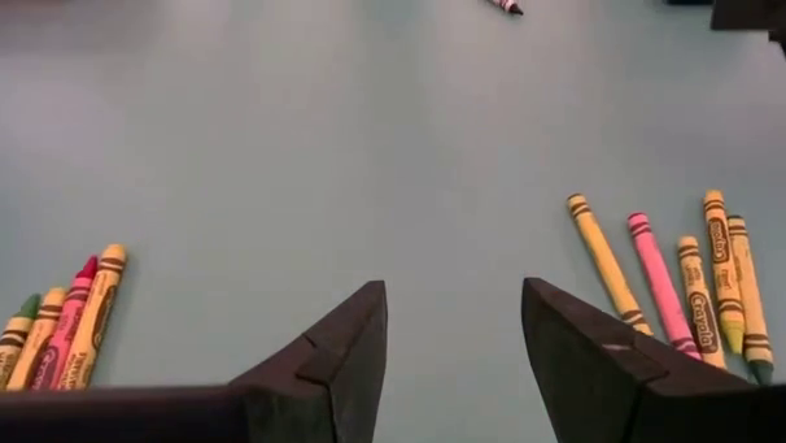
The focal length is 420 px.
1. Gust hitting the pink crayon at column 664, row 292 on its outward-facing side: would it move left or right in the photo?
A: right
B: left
B: left
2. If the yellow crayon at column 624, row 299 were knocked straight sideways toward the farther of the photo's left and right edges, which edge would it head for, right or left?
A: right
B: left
B: left
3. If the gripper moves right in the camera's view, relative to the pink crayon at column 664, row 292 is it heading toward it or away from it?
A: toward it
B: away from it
A: toward it
